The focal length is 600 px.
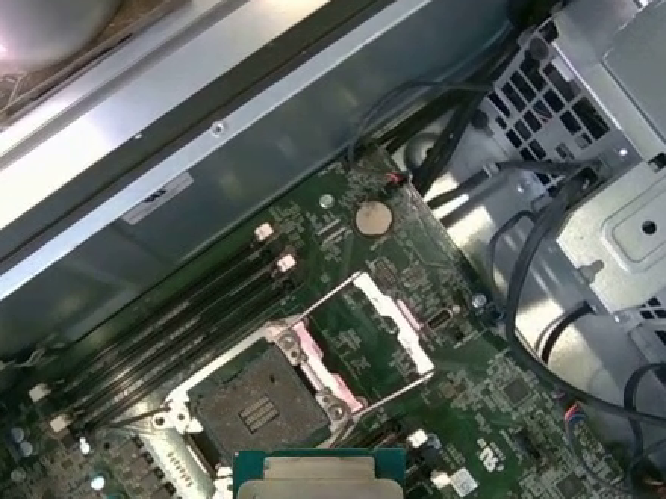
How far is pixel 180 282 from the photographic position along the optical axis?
12.95 inches

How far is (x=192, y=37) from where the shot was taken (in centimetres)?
37.8

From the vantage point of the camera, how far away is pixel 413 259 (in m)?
0.340

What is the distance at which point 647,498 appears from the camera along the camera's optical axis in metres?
0.320

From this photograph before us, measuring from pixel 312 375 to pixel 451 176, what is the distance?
145 mm

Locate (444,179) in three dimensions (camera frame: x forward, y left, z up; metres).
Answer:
(0.365, -0.065, 0.041)

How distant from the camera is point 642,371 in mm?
326

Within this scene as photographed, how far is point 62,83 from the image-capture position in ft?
1.200

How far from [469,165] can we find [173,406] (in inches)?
8.68

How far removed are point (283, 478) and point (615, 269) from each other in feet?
0.584

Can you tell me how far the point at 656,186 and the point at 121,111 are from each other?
29.0 centimetres

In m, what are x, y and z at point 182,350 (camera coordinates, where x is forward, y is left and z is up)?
(0.323, 0.083, -0.055)

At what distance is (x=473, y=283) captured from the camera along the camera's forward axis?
33.9cm

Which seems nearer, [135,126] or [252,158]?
[252,158]

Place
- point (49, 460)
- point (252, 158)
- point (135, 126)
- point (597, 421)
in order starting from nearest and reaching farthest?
point (252, 158) → point (49, 460) → point (597, 421) → point (135, 126)

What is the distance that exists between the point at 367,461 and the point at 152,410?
19.2 cm

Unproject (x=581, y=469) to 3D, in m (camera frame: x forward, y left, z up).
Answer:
(0.327, -0.135, -0.120)

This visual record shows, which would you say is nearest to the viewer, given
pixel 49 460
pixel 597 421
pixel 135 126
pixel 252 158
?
pixel 252 158

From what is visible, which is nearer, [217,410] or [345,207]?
[217,410]

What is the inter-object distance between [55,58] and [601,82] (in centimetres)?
29.5

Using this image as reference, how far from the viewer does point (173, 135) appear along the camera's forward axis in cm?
18.9

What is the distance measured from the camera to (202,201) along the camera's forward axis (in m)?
0.264

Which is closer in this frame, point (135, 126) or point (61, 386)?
point (61, 386)
